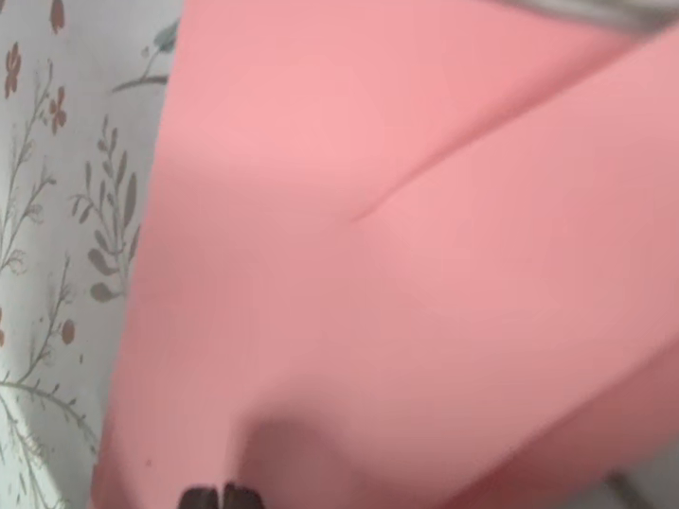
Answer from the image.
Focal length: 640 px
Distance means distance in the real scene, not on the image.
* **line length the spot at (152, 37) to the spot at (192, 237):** 2 inches
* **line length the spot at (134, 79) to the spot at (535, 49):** 4 inches
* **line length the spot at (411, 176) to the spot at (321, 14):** 1 inch
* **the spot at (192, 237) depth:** 4 inches
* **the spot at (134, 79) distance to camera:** 5 inches
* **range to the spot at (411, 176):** 3 inches
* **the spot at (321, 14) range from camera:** 3 inches
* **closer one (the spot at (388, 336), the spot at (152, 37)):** the spot at (388, 336)
